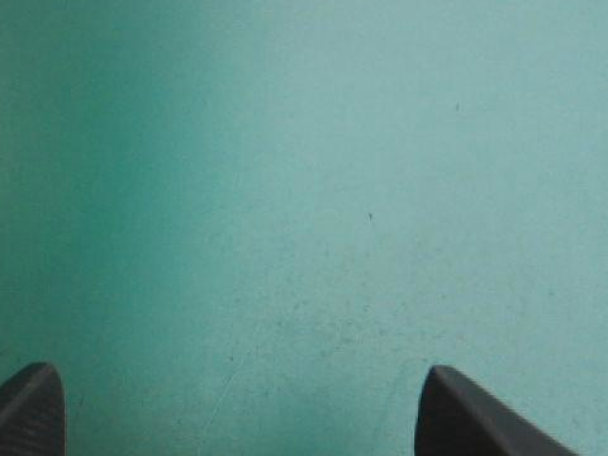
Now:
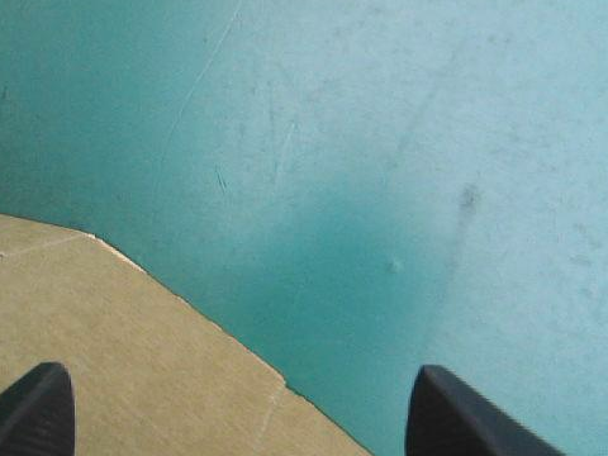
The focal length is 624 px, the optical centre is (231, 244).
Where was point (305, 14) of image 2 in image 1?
[301, 344]
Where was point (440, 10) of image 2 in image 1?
[390, 344]
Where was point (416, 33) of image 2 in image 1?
[376, 358]
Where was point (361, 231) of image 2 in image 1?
out of view
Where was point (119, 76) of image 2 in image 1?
[170, 385]
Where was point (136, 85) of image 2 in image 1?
[182, 391]
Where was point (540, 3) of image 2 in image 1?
[453, 340]
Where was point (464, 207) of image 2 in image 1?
out of view
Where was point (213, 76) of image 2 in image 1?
[238, 385]
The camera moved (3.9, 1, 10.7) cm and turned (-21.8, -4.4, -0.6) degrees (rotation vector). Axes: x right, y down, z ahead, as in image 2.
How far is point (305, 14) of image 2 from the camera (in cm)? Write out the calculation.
In image 1: (301, 344)
Lens distortion: small
Without the rotation = (301, 344) rotated by (21.8, 4.4, 0.6) degrees = (352, 104)
Shift in y = 104 − 14 = 90 px
Pixels from centre = 104 − 244 = -140 px
Depth = (focal length × move down − pixels from centre × move ahead) ÷ shift = (624 × 1 − (-140) × 10.7) ÷ 90 = (624 − (-1498)) ÷ 90 = 2122 ÷ 90 = 23.6 cm
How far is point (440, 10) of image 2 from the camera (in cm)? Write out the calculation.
In image 1: (390, 344)
Lens distortion: small
Without the rotation = (390, 344) rotated by (21.8, 4.4, 0.6) degrees = (445, 105)
Shift in y = 105 − 10 = 95 px
Pixels from centre = 105 − 244 = -139 px
Depth = (focal length × move down − pixels from centre × move ahead) ÷ shift = (624 × 1 − (-139) × 10.7) ÷ 95 = (624 − (-1487.3)) ÷ 95 = 2111.3 ÷ 95 = 22.2 cm
